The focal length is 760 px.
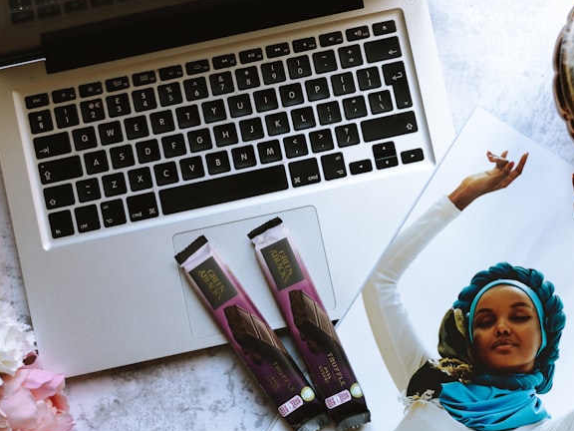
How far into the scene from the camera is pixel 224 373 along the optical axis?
70cm

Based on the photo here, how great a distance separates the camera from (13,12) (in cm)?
65

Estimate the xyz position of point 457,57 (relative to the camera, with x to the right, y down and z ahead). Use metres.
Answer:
(0.16, -0.15, 0.69)

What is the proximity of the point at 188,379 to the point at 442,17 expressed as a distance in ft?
1.32

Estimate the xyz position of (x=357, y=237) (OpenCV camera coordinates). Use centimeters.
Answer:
(6, 2, 67)

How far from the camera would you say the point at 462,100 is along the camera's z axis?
0.68 m

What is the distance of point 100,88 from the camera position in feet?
2.28

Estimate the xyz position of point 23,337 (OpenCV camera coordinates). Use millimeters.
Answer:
(-224, 104, 678)

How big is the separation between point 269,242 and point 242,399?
15 cm

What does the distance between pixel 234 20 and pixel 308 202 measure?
173mm

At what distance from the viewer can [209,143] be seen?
68 cm

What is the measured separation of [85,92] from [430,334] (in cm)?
37

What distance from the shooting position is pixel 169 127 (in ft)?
2.25

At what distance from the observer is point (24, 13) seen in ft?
2.14

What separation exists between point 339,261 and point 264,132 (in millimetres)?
132

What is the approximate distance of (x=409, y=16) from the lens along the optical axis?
0.66 meters

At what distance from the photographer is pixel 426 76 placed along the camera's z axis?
0.66m

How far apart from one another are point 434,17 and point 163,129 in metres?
0.27
